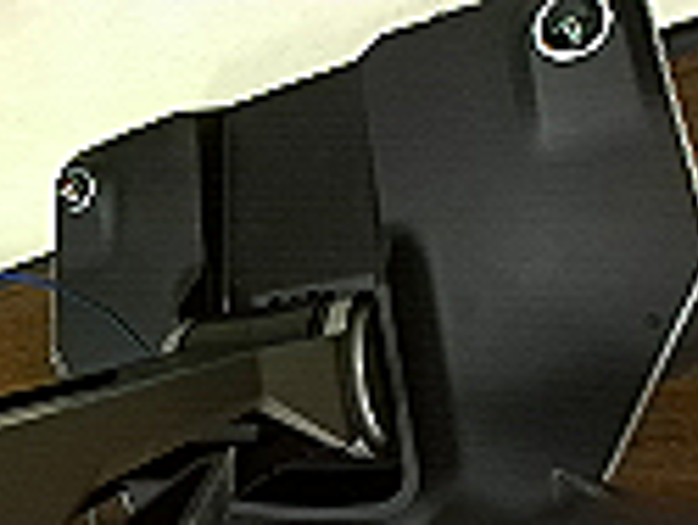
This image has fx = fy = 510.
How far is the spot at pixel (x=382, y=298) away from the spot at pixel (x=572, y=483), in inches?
11.1 in
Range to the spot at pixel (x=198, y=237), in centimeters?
52.3 cm
